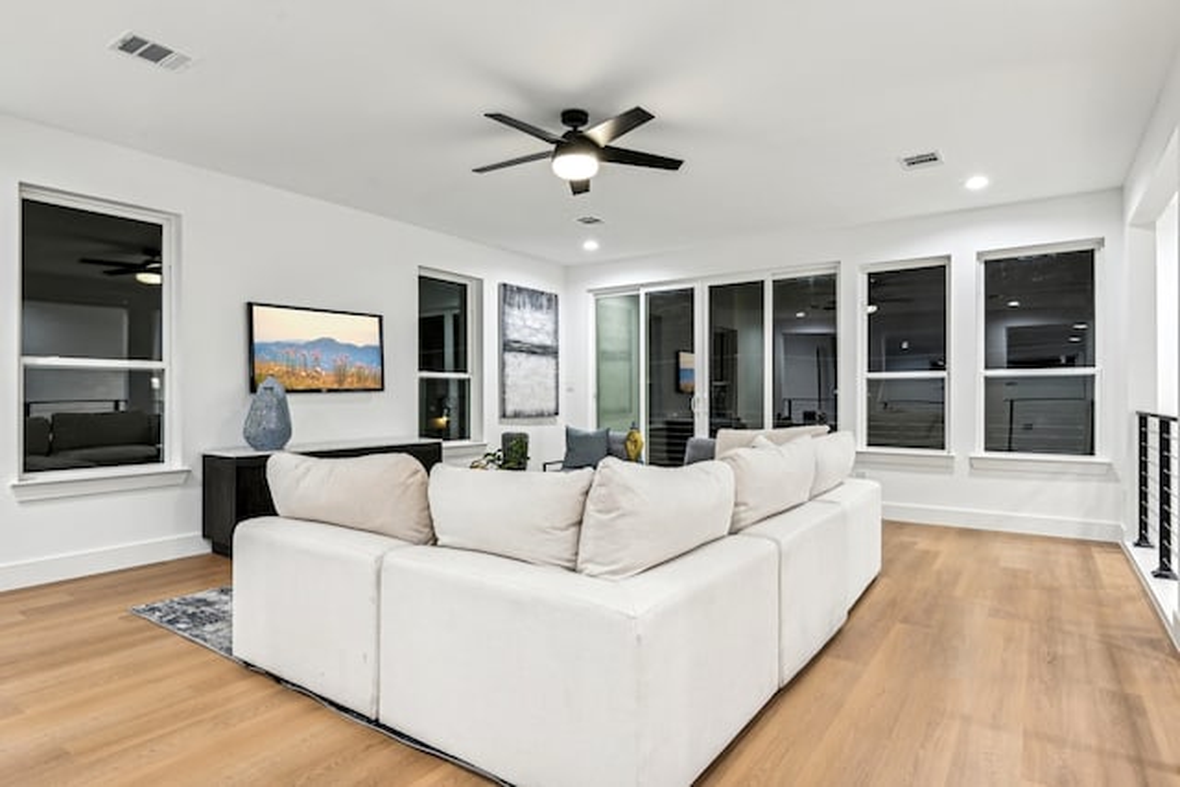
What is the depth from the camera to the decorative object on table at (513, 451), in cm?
442.4
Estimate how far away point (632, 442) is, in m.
5.06
